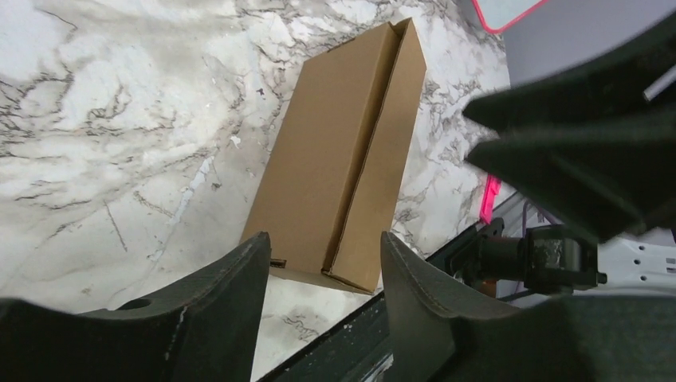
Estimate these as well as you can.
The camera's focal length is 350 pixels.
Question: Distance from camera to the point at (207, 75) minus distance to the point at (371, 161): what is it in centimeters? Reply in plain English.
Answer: Along the optical axis, the point at (207, 75) lies beyond the point at (371, 161) by 3.2 centimetres.

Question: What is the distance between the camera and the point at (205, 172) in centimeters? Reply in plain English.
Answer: Measured from the camera, the point at (205, 172) is 23.5 centimetres away.

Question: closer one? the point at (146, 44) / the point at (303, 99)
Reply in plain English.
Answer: The nearer to the camera, of the point at (146, 44) and the point at (303, 99), is the point at (146, 44).

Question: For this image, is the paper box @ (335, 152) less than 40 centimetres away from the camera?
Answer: Yes

